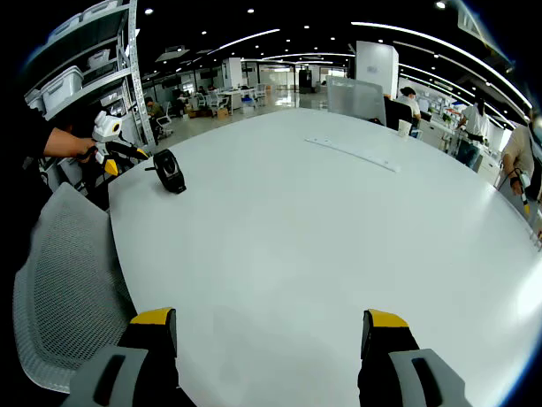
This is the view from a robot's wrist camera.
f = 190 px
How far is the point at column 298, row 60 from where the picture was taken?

4.686 meters

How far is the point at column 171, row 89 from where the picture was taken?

4.637 meters

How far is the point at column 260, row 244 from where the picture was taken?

0.243 meters

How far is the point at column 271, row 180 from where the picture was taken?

0.367 meters

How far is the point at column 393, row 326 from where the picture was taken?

0.070 meters

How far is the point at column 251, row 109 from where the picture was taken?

3.860 meters

